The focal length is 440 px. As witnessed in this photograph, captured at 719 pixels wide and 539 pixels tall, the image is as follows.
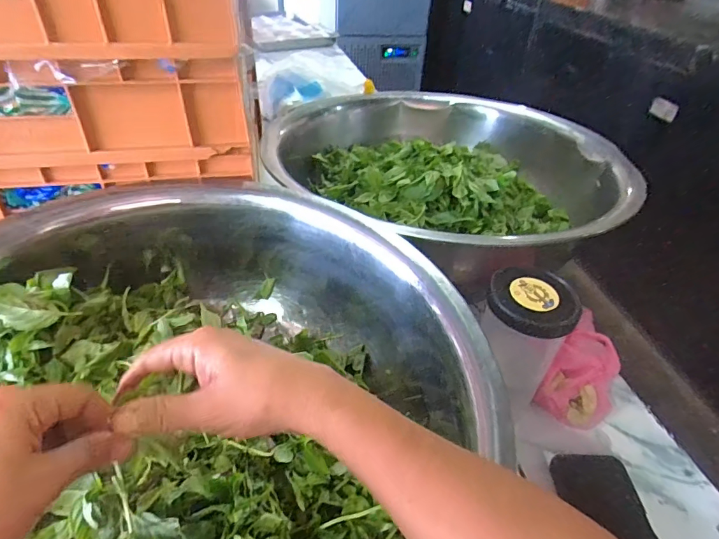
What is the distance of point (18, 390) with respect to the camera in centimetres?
22.7

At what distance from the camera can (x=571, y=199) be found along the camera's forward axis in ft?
2.779

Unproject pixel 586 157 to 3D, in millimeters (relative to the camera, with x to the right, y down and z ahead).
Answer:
(418, -207, 812)

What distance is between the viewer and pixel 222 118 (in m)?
0.525

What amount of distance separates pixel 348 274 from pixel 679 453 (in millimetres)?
442

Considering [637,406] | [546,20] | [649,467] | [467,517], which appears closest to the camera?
[467,517]

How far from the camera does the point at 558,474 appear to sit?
49.8 centimetres

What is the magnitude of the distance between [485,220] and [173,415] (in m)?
0.515

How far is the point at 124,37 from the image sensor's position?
0.449 m

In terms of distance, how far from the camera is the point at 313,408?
257 millimetres

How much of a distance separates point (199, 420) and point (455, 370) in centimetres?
24.8

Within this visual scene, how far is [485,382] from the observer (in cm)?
38.3

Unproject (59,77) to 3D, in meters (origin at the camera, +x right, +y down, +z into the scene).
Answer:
(-0.310, -0.199, 0.456)

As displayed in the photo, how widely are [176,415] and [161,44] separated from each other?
39.2 cm

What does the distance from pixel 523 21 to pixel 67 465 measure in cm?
279.1

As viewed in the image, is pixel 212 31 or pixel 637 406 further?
pixel 637 406

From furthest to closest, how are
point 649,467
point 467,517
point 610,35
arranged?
point 610,35 > point 649,467 > point 467,517

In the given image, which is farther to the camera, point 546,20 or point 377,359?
point 546,20

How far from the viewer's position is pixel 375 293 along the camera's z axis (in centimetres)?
51.9

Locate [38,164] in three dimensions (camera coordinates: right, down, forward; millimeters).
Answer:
(-374, -123, 514)

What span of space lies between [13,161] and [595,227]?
70.8cm

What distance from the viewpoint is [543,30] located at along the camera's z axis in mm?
2260
